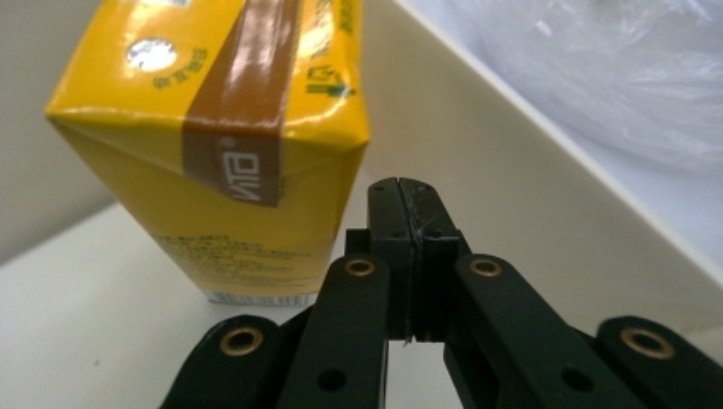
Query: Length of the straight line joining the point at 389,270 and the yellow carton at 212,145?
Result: 1.6 inches.
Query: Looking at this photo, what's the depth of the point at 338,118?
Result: 2.0 inches.
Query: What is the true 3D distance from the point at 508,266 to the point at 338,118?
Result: 1.8 inches.
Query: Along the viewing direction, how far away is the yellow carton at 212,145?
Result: 2.0 inches.
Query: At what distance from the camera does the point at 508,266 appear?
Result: 2.9 inches.
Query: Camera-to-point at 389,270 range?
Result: 2.8 inches.
